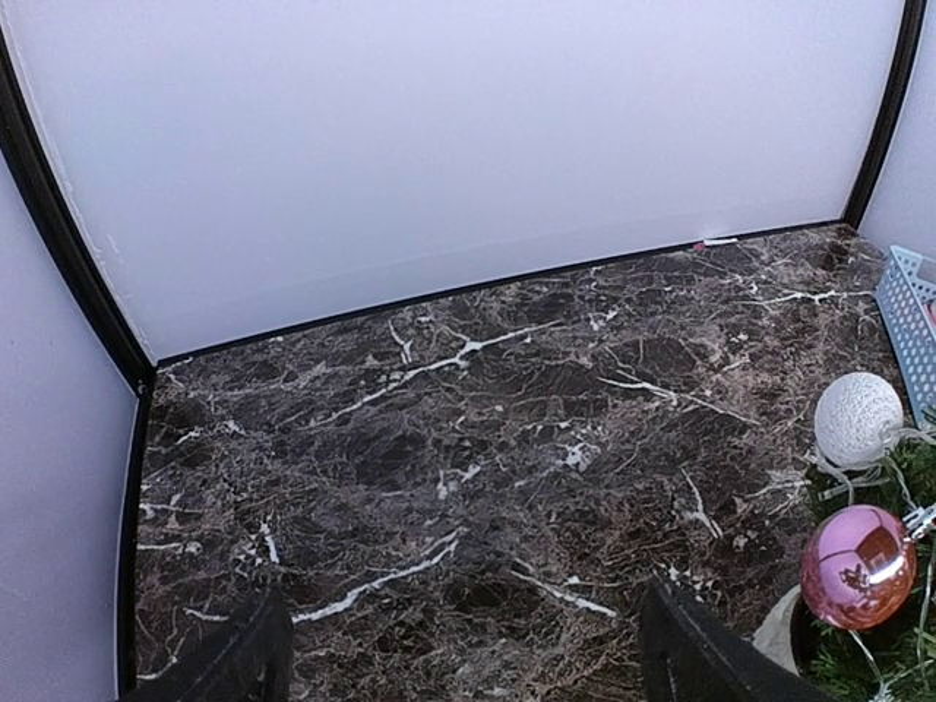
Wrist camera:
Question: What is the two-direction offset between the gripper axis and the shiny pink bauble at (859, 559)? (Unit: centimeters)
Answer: right by 13.6 centimeters / down by 2.8 centimeters

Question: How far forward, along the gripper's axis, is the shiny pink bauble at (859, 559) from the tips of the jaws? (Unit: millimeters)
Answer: ~22 millimeters

